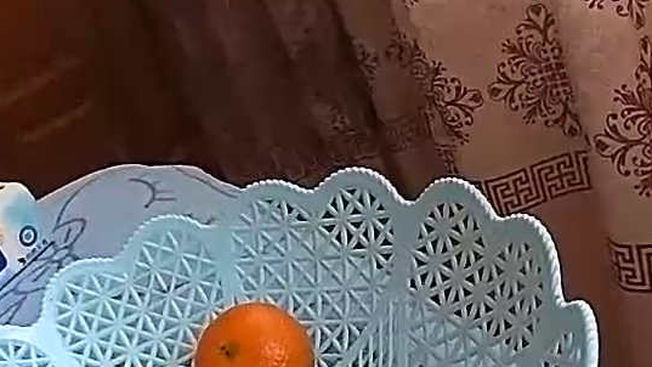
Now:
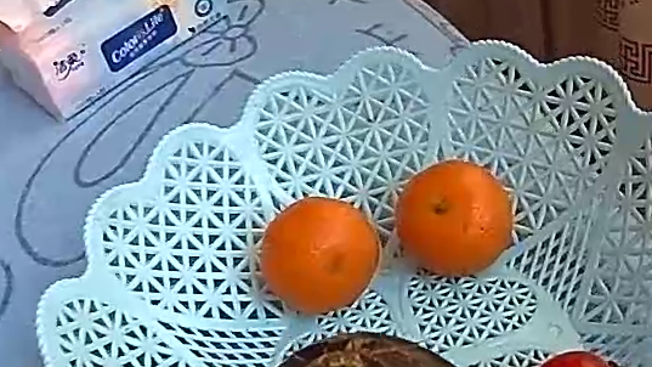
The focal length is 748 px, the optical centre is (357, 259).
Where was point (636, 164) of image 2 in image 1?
[419, 255]
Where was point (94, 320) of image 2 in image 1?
out of view
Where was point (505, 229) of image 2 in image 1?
[306, 357]
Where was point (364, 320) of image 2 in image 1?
out of view
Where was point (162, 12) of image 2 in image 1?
out of view
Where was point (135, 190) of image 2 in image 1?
out of view
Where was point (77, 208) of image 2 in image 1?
out of view
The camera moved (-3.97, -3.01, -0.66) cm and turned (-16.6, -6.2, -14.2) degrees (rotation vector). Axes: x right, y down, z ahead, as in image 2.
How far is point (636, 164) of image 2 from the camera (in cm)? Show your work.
Same point in image 1: (419, 255)
Lens distortion: too large to triangulate
Estimated depth ≈ 23.7 cm
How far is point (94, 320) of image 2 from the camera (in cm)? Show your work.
Same point in image 1: out of view, so can't triangulate
Estimated depth ≈ 22.5 cm
